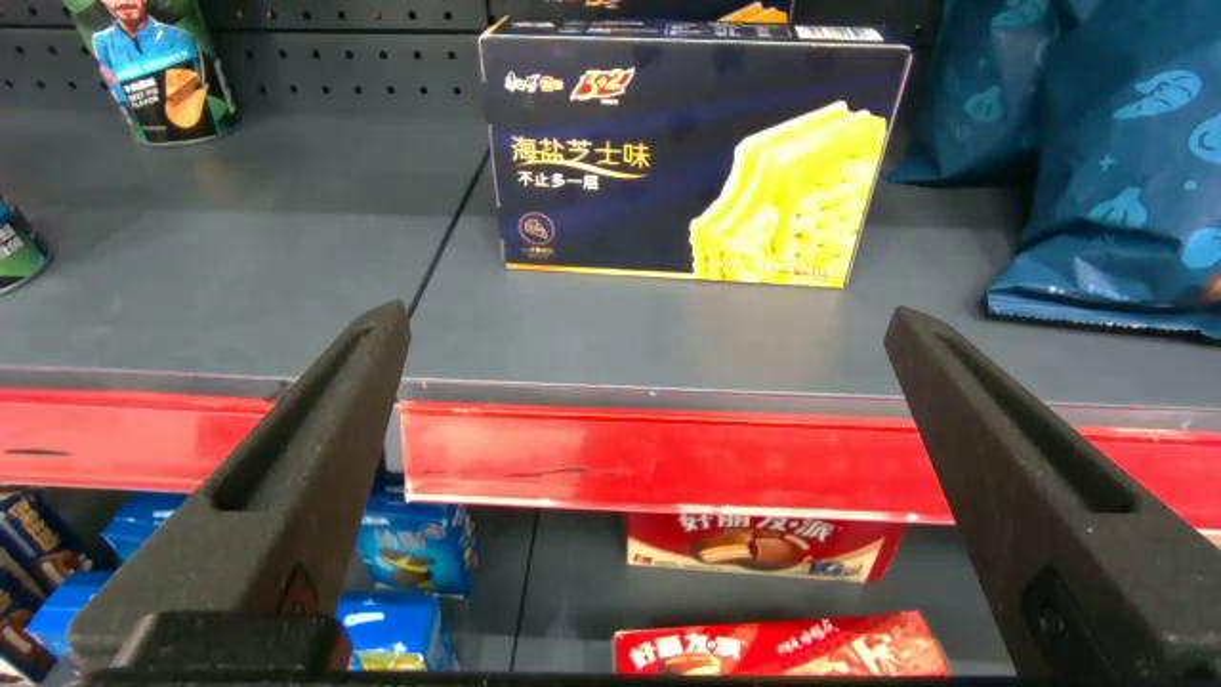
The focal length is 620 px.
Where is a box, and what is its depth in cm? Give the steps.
Position in the image: (689, 134)
Edge pixels: (491, 137), (880, 159)
Apparent span = sqrt((880 - 491)^2 + (159 - 137)^2) = 390 px
Real span: about 18.1 cm
Depth = focal length * real span / apparent span = 620 * 18.1 / 390 = 28.8 cm
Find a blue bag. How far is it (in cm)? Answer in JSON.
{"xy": [1117, 264], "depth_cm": 27.1}
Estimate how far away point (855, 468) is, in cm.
24.5
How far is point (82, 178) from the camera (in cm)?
39.1
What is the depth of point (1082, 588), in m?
0.072
